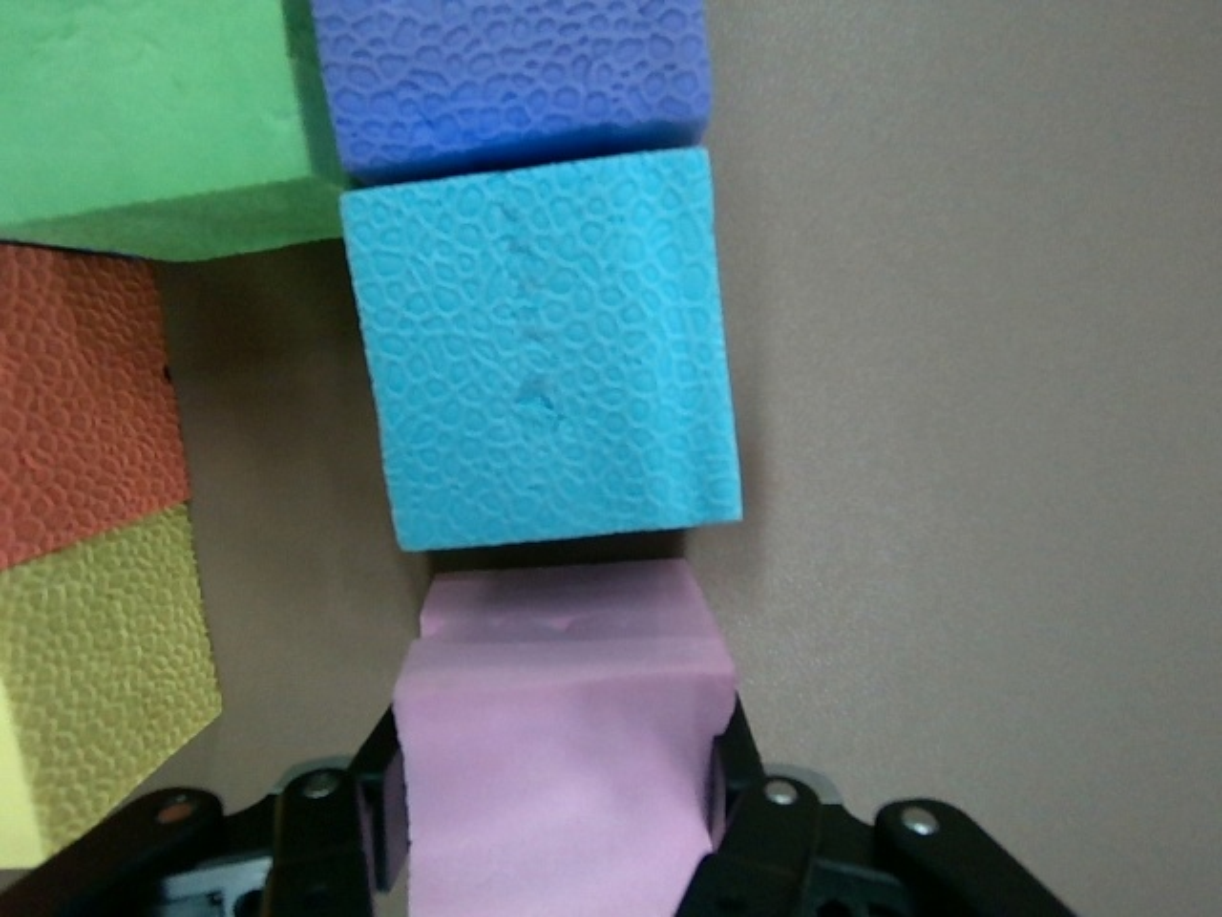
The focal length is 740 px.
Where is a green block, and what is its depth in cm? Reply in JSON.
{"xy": [144, 115], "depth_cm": 11.5}
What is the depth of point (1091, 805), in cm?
19.0
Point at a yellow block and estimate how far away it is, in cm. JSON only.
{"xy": [96, 669], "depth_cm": 15.6}
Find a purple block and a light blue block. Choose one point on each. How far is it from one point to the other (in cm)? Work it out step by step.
Purple block: at (506, 77), depth ≈ 11.1 cm
Light blue block: at (554, 354), depth ≈ 11.9 cm
Difference in the image plane ≈ 4.1 cm
Depth difference = 11.9 − 11.1 = 0.8 cm
Distance = √(difference in the image plane² + depth difference²) = √(4.1² + 0.8²) = 4.2 cm
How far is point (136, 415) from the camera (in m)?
0.169
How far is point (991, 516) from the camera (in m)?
0.178
